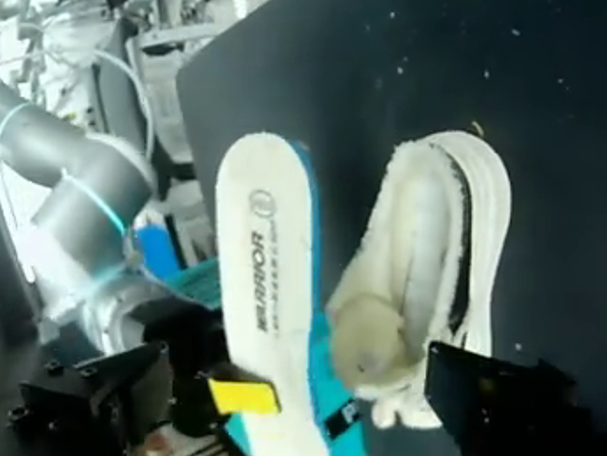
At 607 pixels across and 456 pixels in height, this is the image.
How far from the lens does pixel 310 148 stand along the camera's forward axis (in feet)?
1.254

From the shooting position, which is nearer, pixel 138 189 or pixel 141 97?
pixel 138 189

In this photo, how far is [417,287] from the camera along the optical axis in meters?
0.296

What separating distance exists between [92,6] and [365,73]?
3769 millimetres

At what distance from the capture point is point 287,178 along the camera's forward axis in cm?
14.4

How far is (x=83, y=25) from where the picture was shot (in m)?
3.102

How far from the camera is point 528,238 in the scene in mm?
214

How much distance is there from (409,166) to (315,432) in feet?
0.535

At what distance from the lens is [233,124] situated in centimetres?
51.6

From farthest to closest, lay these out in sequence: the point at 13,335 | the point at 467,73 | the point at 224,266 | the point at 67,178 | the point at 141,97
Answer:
the point at 13,335
the point at 141,97
the point at 67,178
the point at 467,73
the point at 224,266

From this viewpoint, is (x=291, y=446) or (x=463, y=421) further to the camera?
(x=291, y=446)

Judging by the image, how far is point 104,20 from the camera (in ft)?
10.636

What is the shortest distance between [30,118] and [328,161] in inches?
15.19

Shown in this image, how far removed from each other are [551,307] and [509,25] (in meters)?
0.185

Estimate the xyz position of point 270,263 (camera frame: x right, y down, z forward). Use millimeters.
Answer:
(-15, 16, 164)

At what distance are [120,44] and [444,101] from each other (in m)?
1.248

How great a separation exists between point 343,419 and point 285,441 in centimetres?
34.6

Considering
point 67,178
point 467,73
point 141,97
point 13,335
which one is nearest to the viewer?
point 467,73

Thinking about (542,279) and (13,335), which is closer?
(542,279)

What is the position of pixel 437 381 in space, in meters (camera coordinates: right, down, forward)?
(0.039, 0.045, 0.098)

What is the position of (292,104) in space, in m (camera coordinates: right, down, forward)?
(-0.011, -0.130, 0.380)

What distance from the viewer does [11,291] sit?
3.727 metres

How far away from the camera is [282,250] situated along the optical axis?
6.12 inches
